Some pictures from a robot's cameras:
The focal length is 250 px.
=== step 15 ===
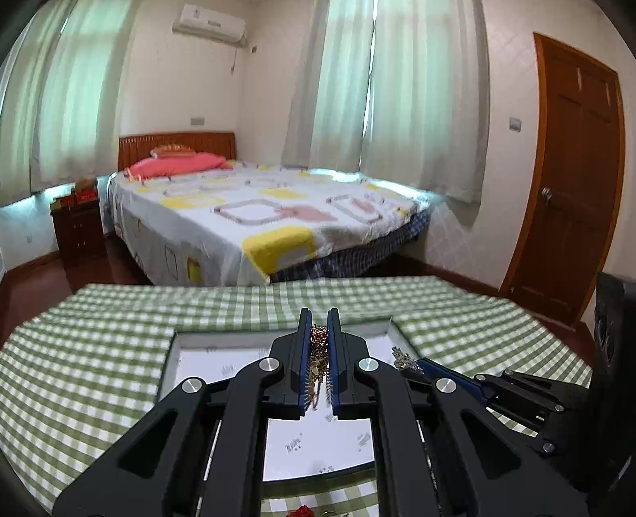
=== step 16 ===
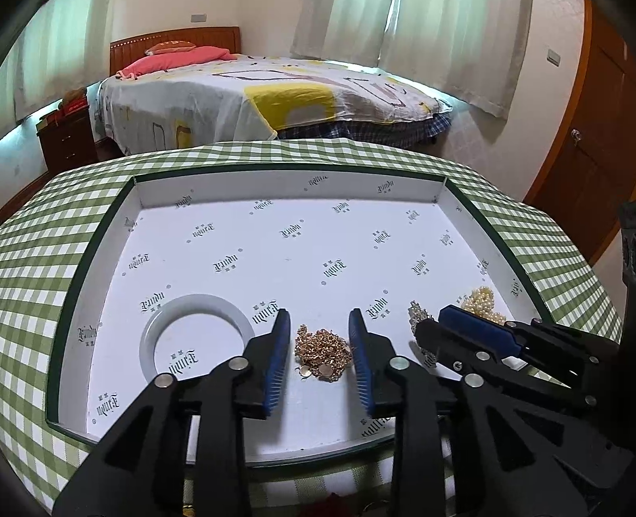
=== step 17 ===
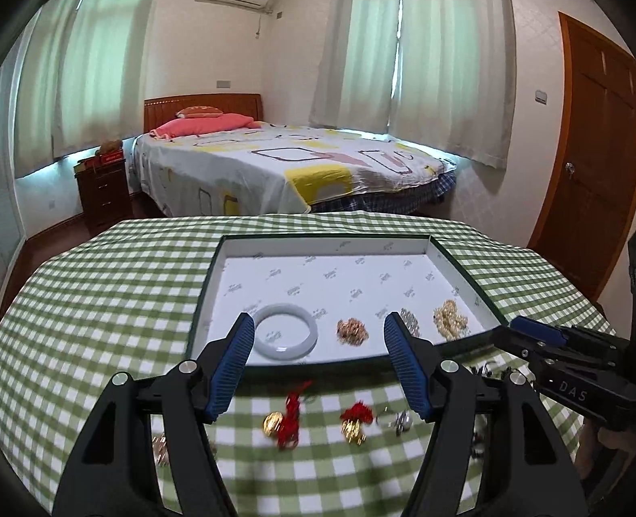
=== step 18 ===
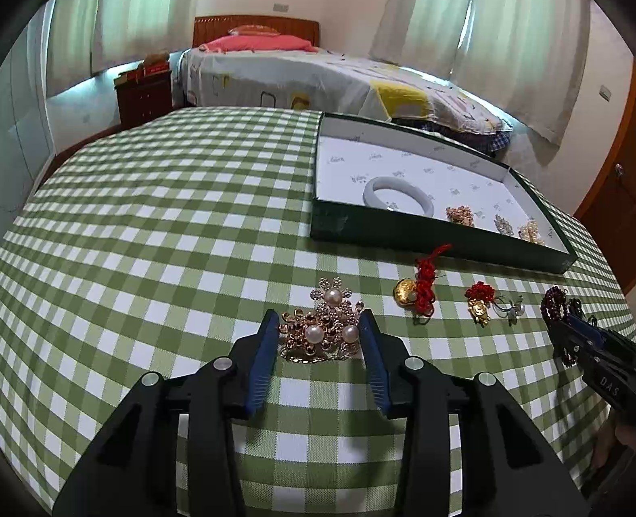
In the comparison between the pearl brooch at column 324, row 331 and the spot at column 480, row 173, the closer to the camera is the pearl brooch at column 324, row 331.
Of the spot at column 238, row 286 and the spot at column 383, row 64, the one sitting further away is the spot at column 383, row 64.
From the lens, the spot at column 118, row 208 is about 0.2 m away.
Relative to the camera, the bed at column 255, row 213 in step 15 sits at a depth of 0.7 m.
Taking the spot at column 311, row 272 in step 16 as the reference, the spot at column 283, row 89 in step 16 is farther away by 0.2 m.
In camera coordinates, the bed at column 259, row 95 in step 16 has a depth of 0.3 m.
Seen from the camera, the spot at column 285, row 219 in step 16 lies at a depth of 0.2 m.
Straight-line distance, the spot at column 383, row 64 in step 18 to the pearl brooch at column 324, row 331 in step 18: 2.2 m.
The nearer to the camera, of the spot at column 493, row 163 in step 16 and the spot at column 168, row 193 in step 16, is the spot at column 168, row 193 in step 16.
